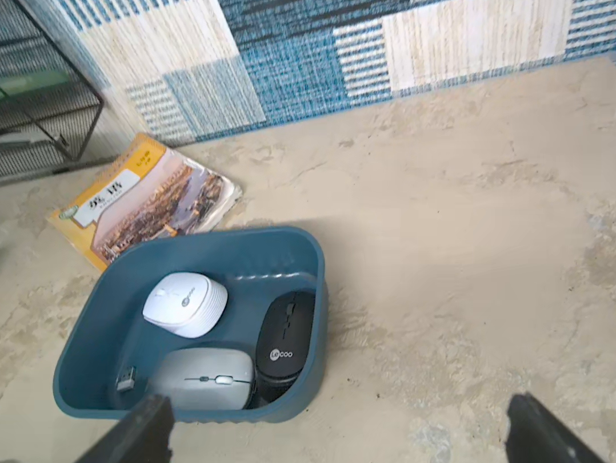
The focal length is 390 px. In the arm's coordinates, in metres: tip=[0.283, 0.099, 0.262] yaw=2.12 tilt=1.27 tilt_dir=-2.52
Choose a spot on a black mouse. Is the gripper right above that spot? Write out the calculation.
Black mouse: pixel (290, 317)
Spot straight below the gripper: below the picture
Gap right in the picture ≈ -0.102 m
Gap up in the picture ≈ 0.157 m
Picture right, in the arm's axes = (cos(yaw), sin(yaw)) = (cos(2.12), sin(2.12)) = (-0.522, 0.853)
Picture up, in the arm's axes = (-sin(yaw), cos(yaw)) = (-0.853, -0.522)
Move = gap right × picture right + gap up × picture up = -0.102 × (-0.522, 0.853) + 0.157 × (-0.853, -0.522) = (-0.081, -0.169) m
Target = tip + move = (0.283, 0.099) + (-0.081, -0.169) = (0.202, -0.070) m
Distance to move = √((-0.081)² + (-0.169)²) = 0.187 m
Lined up (within 0.02 m)? 0.187 ≥ 0.02, so no
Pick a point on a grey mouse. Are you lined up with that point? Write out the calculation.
Grey mouse: pixel (206, 377)
Spot straight below the gripper: below the picture
Gap right in the picture ≈ -0.178 m
Gap up in the picture ≈ 0.111 m
Picture right, in the arm's axes = (cos(yaw), sin(yaw)) = (cos(2.12), sin(2.12)) = (-0.522, 0.853)
Picture up, in the arm's axes = (-sin(yaw), cos(yaw)) = (-0.853, -0.522)
Move = gap right × picture right + gap up × picture up = -0.178 × (-0.522, 0.853) + 0.111 × (-0.853, -0.522) = (-0.002, -0.210) m
Target = tip + move = (0.283, 0.099) + (-0.002, -0.210) = (0.281, -0.111) m
Distance to move = √((-0.002)² + (-0.210)²) = 0.210 m
Lined up (within 0.02 m)? 0.210 ≥ 0.02, so no
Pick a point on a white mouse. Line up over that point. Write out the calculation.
White mouse: pixel (187, 300)
Spot straight below the gripper: below the picture
Gap right in the picture ≈ -0.215 m
Gap up in the picture ≈ 0.185 m
Picture right, in the arm's axes = (cos(yaw), sin(yaw)) = (cos(2.12), sin(2.12)) = (-0.522, 0.853)
Picture up, in the arm's axes = (-sin(yaw), cos(yaw)) = (-0.853, -0.522)
Move = gap right × picture right + gap up × picture up = -0.215 × (-0.522, 0.853) + 0.185 × (-0.853, -0.522) = (-0.046, -0.280) m
Target = tip + move = (0.283, 0.099) + (-0.046, -0.280) = (0.237, -0.181) m
Distance to move = √((-0.046)² + (-0.280)²) = 0.284 m
Lined up already (within 0.02 m)? 0.284 ≥ 0.02, so no
